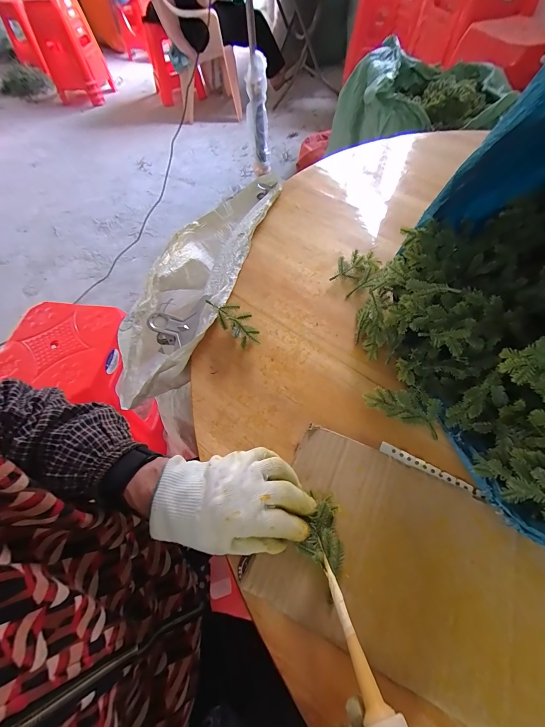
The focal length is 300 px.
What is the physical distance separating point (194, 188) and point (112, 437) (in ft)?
6.748

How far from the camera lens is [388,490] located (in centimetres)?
30.3

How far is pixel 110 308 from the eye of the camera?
0.812m

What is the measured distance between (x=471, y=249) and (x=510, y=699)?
0.439 m

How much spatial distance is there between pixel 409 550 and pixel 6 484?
1.068 ft

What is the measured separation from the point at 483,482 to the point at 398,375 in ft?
0.438

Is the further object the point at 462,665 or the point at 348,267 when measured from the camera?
the point at 348,267

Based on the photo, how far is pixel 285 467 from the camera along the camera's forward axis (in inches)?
10.99

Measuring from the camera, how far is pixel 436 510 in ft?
0.968

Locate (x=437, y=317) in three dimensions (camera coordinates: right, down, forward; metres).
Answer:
(0.187, -0.051, 0.341)

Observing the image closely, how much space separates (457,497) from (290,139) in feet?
8.565

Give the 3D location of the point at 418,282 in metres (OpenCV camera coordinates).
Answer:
(0.173, -0.096, 0.357)

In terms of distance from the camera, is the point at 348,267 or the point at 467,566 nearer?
the point at 467,566

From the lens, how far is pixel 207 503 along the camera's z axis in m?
0.249

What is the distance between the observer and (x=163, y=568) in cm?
37.8

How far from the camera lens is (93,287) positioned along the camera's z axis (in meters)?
1.473

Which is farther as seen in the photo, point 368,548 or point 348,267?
point 348,267

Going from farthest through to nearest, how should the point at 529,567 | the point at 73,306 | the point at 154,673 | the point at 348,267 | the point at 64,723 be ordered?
1. the point at 73,306
2. the point at 348,267
3. the point at 154,673
4. the point at 529,567
5. the point at 64,723

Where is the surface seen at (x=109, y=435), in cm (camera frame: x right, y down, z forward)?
(-16.0, 7.0, 29.6)

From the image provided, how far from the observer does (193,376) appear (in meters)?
0.384

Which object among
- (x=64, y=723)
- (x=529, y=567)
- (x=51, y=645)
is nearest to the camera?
(x=64, y=723)

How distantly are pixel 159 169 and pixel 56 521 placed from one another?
2.341 m

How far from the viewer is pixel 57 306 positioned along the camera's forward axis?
2.721 ft
